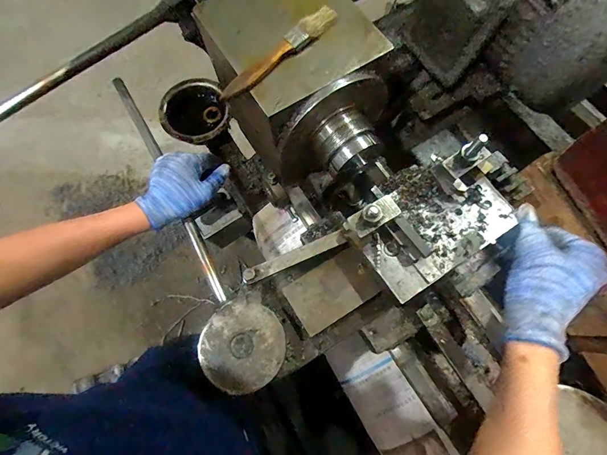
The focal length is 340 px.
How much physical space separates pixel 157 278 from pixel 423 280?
1.240m

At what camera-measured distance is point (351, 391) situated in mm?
519

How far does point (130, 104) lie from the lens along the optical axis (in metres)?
1.259

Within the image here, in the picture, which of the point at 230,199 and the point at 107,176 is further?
the point at 107,176

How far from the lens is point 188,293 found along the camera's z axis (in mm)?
1378

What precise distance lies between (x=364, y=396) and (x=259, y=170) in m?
0.427

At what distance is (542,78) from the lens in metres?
0.453

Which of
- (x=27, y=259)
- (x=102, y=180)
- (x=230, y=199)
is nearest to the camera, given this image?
(x=27, y=259)

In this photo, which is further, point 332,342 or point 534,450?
point 332,342

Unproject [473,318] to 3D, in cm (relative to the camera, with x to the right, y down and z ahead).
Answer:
(22.9, 12.2, 45.4)

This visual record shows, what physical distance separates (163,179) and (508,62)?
0.521 m

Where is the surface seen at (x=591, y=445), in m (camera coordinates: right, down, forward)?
(0.318, 0.241, 0.372)

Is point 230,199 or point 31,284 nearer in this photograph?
point 31,284

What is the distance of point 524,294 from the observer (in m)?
0.303

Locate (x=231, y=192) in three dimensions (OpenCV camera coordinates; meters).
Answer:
(-0.144, -0.070, 0.673)

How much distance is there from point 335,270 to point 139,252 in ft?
3.660

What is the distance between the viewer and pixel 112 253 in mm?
1276

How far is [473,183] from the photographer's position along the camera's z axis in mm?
407

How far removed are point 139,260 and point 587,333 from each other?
134.7 cm

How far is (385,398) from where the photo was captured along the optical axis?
1.628 feet

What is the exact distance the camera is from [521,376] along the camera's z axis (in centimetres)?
28.2

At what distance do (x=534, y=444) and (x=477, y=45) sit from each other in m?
0.466

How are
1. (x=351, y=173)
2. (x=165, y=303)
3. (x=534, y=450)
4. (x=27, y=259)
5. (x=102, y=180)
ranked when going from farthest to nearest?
(x=102, y=180) > (x=165, y=303) > (x=351, y=173) > (x=27, y=259) > (x=534, y=450)
